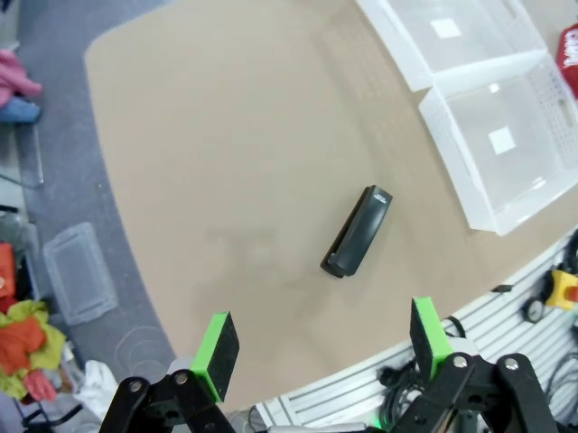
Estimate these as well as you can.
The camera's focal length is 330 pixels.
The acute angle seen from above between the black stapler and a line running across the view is 59 degrees.
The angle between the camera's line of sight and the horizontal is 85 degrees.
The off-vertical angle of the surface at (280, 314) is 90 degrees.
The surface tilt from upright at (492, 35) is 88 degrees.
